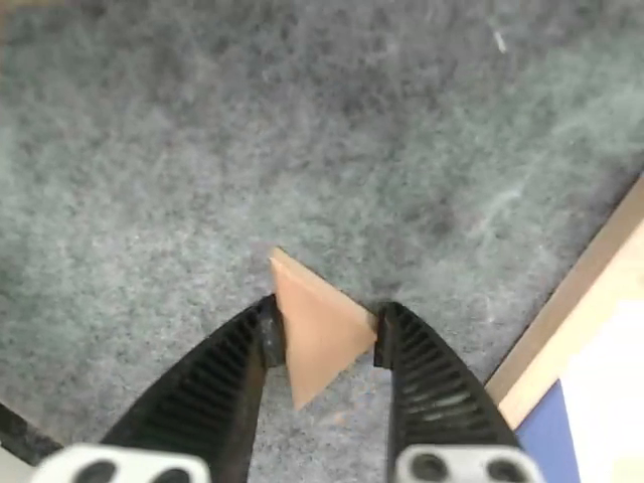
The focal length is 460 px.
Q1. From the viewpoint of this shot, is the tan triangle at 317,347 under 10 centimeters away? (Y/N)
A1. N.

